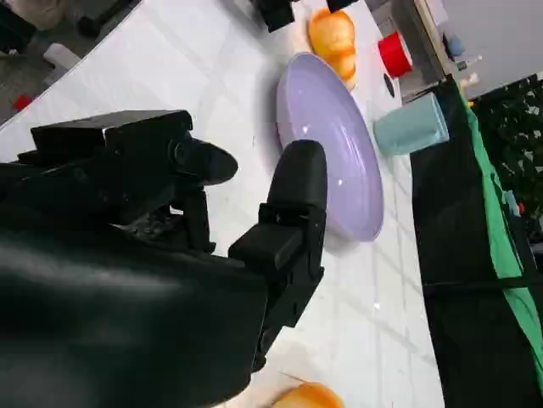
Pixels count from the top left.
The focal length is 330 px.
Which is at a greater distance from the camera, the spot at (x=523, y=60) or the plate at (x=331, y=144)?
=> The spot at (x=523, y=60)
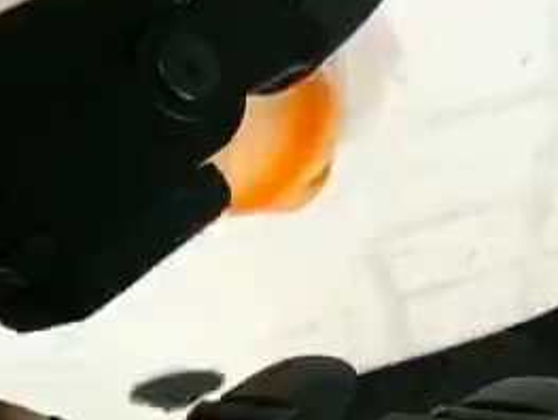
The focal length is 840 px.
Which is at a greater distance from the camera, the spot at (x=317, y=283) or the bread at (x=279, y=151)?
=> The spot at (x=317, y=283)
